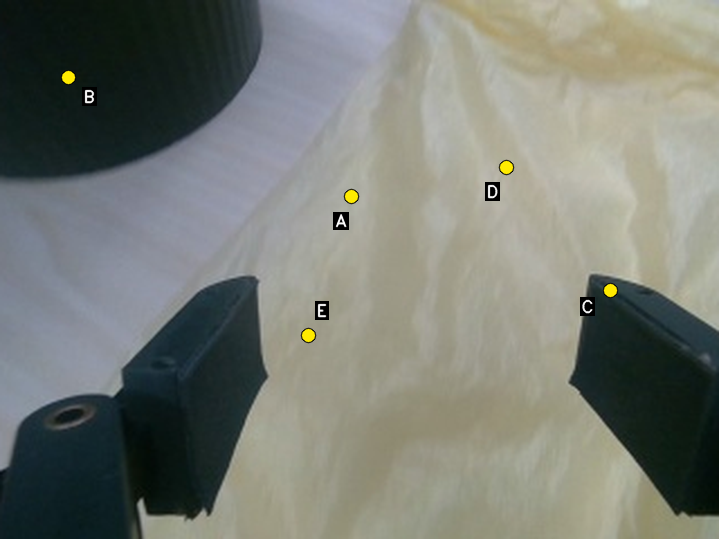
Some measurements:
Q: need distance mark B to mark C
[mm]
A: 200 millimetres
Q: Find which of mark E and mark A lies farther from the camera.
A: Mark A lies farther out.
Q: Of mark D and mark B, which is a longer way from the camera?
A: Mark D, I'd say.
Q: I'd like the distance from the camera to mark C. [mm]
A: Around 89 millimetres.
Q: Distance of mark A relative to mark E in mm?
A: It comes to 70 millimetres.
